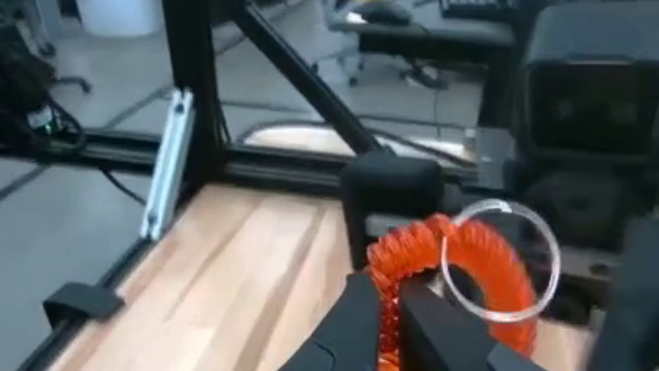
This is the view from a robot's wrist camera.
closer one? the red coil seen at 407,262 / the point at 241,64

red coil seen at 407,262

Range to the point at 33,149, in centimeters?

60.5

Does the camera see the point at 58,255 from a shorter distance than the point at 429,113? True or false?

true

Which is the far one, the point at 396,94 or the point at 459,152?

point at 396,94

